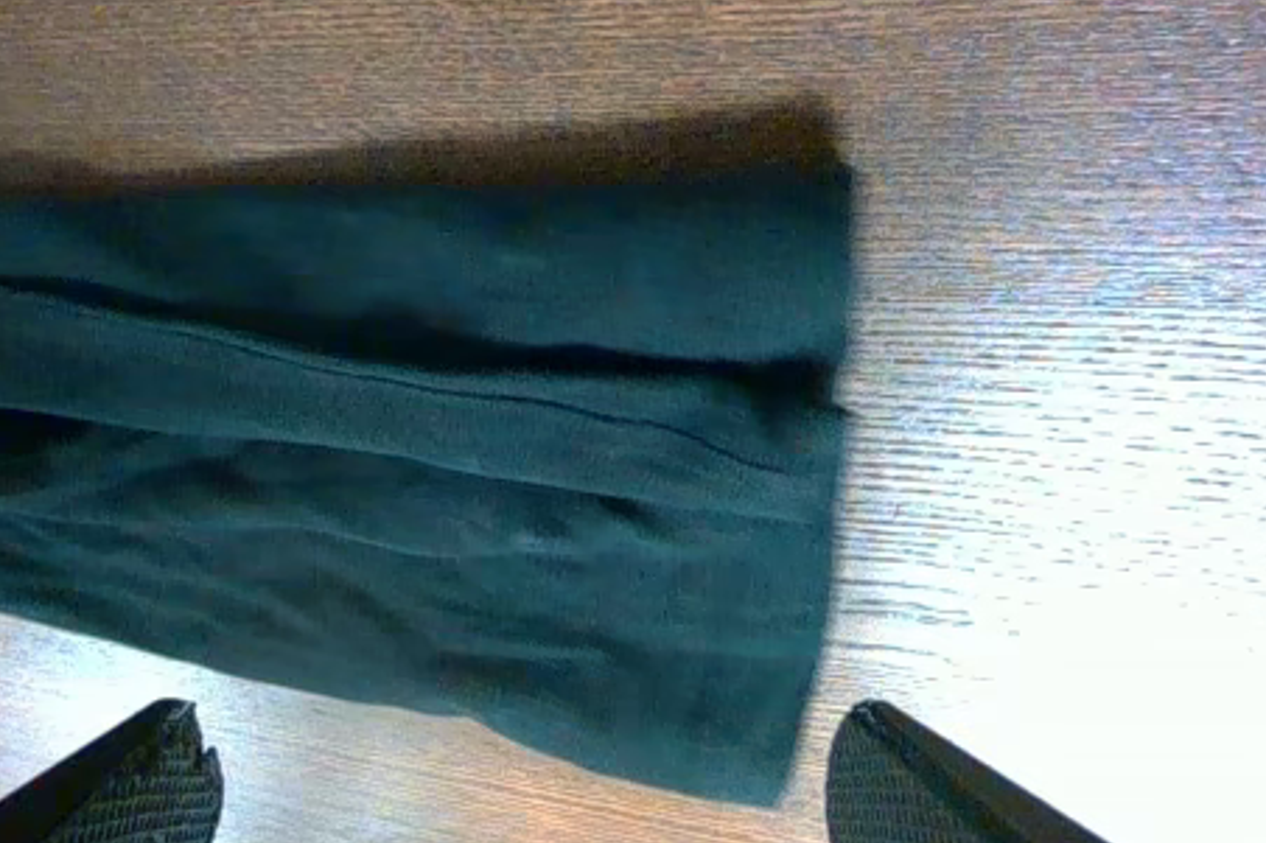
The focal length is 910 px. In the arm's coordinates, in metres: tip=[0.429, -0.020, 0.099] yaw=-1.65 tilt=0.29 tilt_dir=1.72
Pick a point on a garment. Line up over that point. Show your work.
Garment: at (368, 443)
Where the gripper would land: (655, 378)
Gap right in the picture: about -0.057 m
Gap up in the picture: about -0.020 m
Picture right, in the arm's axes = (cos(yaw), sin(yaw)) = (cos(-1.65), sin(-1.65)) = (-0.079, -0.997)
Picture up, in the arm's axes = (-sin(yaw), cos(yaw)) = (0.997, -0.079)
Move = gap right * picture right + gap up * picture up = -0.057 * (-0.079, -0.997) + (-0.020) * (0.997, -0.079) = (-0.015, 0.058) m
New position = tip + move = (0.429, -0.020) + (-0.015, 0.058) = (0.414, 0.038) m
Length of the move = sqrt((-0.015)^2 + 0.058^2) = 0.060 m
Lined up to begin with (within 0.02 m)? 0.060 >= 0.02, so no
